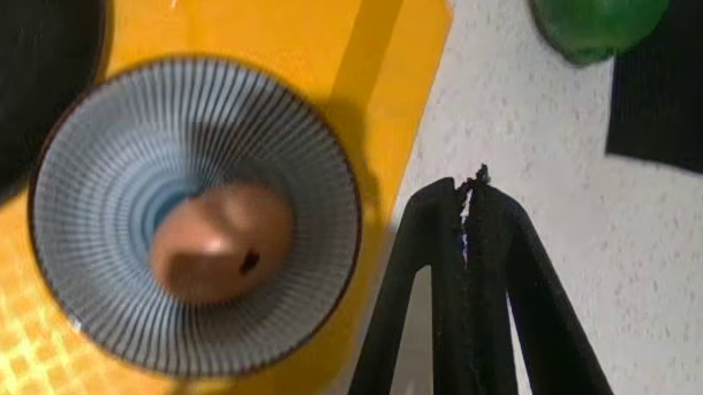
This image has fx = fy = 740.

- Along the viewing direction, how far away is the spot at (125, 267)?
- 11.6 inches.
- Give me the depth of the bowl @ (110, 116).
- 10.9 inches.
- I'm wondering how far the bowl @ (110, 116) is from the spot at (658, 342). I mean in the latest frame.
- 11.8 inches.
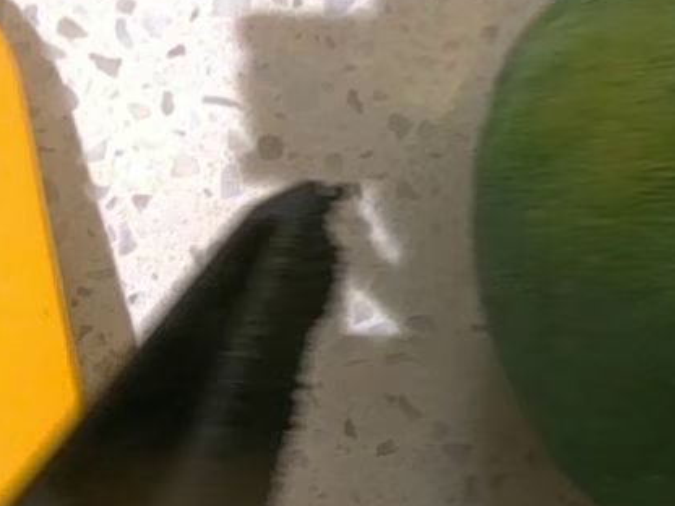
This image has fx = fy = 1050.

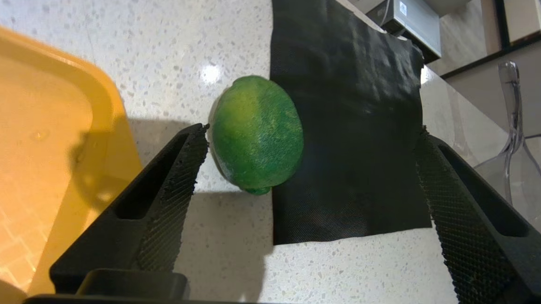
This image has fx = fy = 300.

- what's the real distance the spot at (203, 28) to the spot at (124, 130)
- 4.8 inches.
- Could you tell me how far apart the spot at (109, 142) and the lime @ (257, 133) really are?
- 3.6 inches.
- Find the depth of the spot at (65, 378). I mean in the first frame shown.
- 12.1 inches.
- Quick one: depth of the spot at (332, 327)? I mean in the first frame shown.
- 12.5 inches.
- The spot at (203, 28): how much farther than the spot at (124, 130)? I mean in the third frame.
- 2.8 inches.
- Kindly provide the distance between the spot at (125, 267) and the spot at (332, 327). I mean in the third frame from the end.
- 3.5 inches.
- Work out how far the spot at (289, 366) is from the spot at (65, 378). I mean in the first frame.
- 3.6 inches.
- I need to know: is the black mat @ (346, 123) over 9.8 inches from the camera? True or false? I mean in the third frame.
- True.
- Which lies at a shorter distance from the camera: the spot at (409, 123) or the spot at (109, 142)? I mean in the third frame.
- The spot at (109, 142).
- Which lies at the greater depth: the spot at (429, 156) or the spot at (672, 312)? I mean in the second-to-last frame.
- The spot at (429, 156).
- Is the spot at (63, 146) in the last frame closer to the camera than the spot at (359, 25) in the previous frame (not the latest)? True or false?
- False.
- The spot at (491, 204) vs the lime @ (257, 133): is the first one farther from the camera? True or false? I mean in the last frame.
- False.
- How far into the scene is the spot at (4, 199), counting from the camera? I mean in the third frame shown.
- 6.7 inches.
